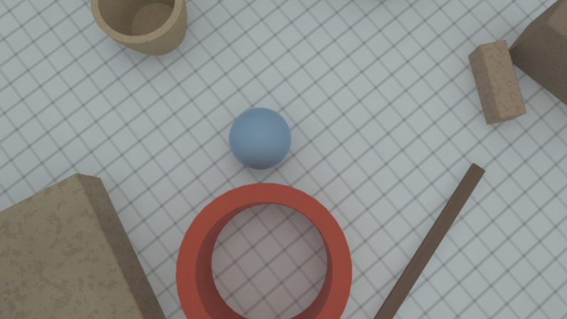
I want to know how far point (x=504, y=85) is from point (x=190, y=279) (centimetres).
Around 22.7 centimeters.
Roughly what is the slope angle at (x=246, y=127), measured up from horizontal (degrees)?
Around 24°.
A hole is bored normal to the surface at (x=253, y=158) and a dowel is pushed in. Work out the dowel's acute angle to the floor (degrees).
Around 41°.
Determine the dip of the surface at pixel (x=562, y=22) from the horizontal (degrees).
Around 0°.
